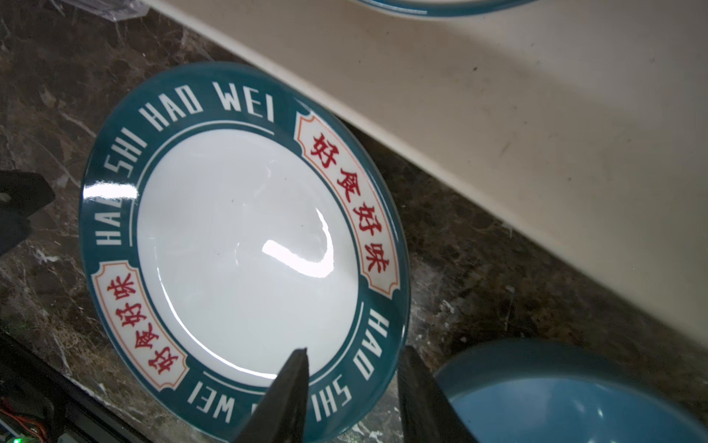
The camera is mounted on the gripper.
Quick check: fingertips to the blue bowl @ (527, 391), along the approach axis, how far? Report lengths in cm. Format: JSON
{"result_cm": 1.3}
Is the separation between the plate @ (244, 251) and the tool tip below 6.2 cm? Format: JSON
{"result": false}
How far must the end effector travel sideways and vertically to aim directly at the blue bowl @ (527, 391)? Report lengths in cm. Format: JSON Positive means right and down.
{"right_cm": 8.9, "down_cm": 4.2}
